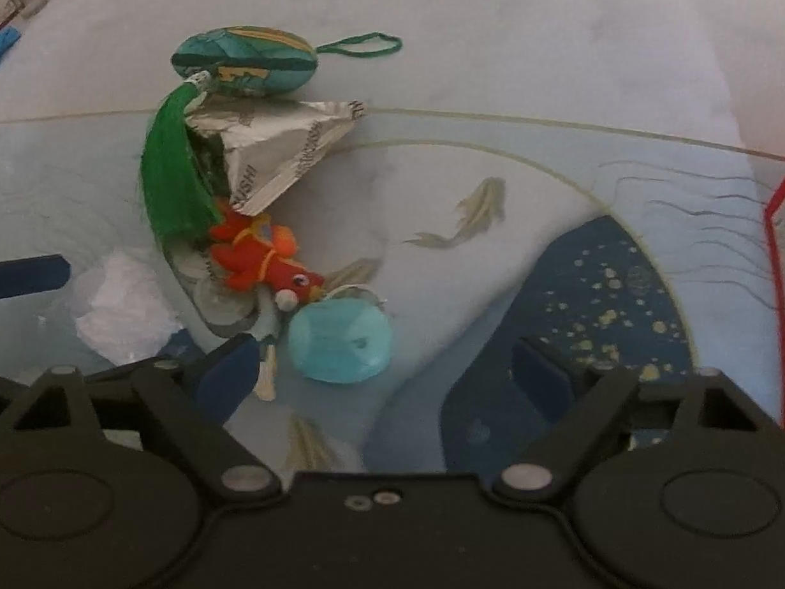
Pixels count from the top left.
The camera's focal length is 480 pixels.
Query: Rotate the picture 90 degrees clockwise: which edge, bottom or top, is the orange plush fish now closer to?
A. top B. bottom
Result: A
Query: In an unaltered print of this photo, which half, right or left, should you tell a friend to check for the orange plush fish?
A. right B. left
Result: B
